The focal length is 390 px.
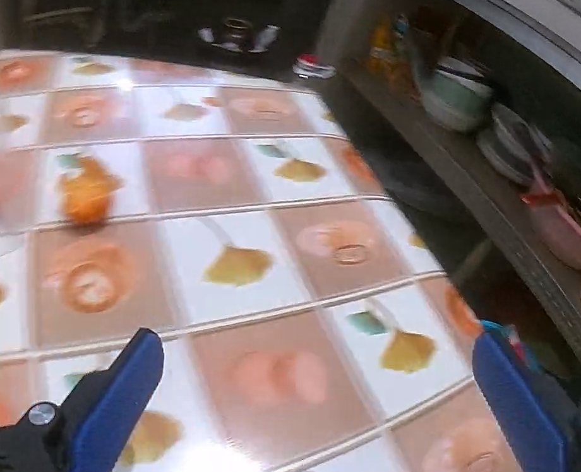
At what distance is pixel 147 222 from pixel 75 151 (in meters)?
0.106

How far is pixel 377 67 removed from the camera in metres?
0.927

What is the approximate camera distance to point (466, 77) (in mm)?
764

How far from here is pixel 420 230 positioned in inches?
44.25

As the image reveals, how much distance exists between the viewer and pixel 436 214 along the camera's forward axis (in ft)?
3.906

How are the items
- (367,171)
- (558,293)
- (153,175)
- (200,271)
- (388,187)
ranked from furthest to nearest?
(388,187), (558,293), (367,171), (153,175), (200,271)

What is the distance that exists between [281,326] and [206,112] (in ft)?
0.817

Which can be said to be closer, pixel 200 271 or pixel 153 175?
pixel 200 271

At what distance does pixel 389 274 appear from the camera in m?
0.314

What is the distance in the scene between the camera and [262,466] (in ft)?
0.609

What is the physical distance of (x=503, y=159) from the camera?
758 mm

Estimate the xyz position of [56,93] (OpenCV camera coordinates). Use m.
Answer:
(-0.251, -0.149, 0.340)

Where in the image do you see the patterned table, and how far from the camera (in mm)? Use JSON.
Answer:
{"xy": [249, 259], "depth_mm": 283}

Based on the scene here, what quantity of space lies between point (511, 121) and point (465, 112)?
12.0 cm

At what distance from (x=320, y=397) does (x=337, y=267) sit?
0.360ft

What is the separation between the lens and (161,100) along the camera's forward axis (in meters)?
0.382

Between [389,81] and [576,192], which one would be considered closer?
[576,192]

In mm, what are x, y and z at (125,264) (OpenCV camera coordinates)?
(-111, 19, 246)
